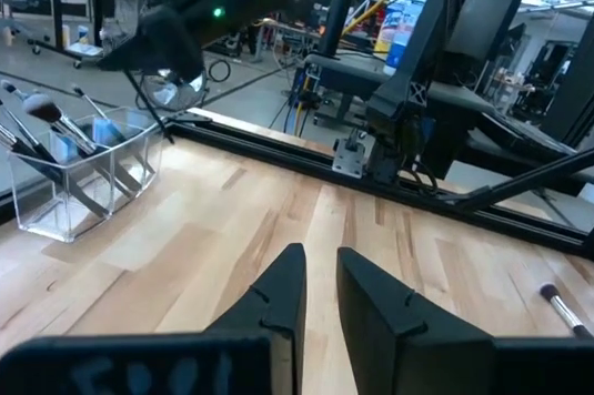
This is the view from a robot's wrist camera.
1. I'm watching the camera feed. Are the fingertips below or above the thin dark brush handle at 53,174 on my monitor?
Below.
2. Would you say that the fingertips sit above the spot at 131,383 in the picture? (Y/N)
Y.
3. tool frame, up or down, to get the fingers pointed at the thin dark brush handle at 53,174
Down.
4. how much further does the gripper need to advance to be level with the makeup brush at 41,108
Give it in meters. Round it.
0.23 meters.
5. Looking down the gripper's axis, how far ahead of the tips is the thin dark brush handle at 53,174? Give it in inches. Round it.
8 inches.
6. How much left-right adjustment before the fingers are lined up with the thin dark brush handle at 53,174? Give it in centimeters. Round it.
23 centimeters to the left.
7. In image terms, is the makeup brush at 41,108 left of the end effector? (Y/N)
Y.
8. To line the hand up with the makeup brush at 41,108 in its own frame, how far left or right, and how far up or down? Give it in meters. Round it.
0.24 meters to the left, then 0.02 meters up.
